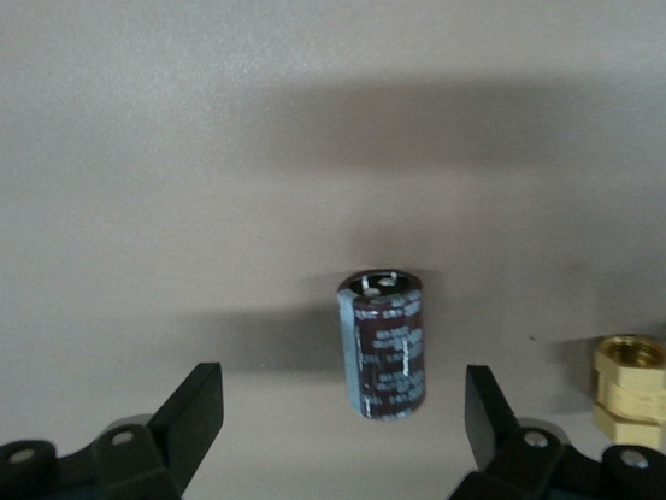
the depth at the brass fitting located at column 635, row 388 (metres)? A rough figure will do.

0.17 m

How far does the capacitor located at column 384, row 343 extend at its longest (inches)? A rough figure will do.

2 in

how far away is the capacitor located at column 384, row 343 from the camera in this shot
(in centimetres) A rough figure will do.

16 cm

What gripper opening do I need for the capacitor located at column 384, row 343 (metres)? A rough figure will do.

0.03 m

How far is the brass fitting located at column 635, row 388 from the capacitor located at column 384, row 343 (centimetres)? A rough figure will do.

9 cm

